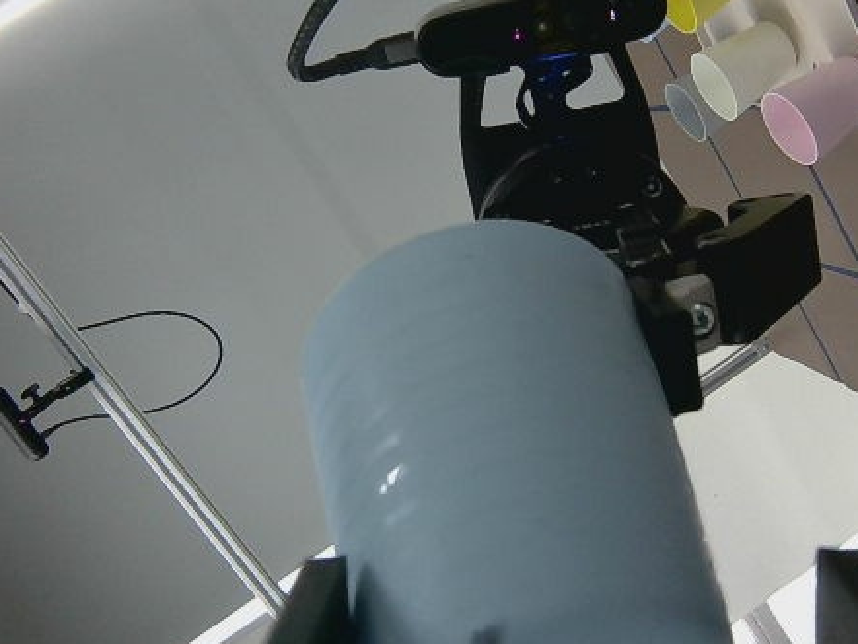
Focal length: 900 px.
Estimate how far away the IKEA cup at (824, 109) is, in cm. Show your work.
Real size: about 6.6 cm
Edge pixels: (807, 75), (840, 141)
Apparent size = sqrt((840 - 807)^2 + (141 - 75)^2) = 74 px
Distance from the camera = focal length * real size / apparent size = 900 * 6.6 / 74 = 80.3 cm
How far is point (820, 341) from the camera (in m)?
1.33
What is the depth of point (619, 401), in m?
0.15
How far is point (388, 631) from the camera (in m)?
0.14
